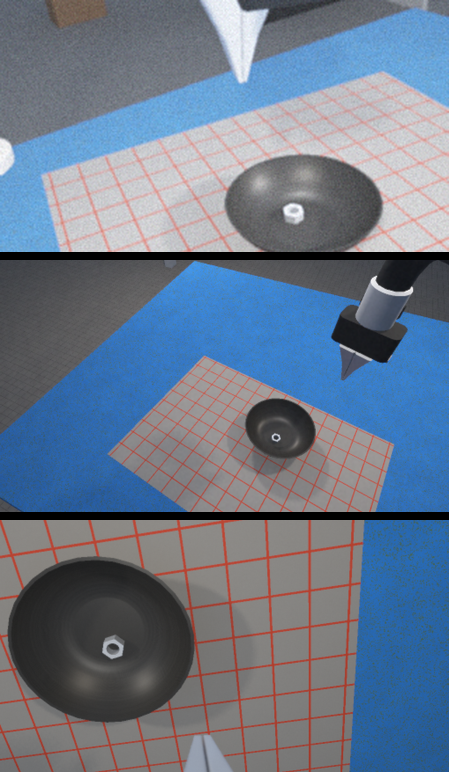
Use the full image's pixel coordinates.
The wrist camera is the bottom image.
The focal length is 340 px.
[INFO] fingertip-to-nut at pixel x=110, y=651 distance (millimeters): 232
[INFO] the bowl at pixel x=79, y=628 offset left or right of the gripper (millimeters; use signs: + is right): -99
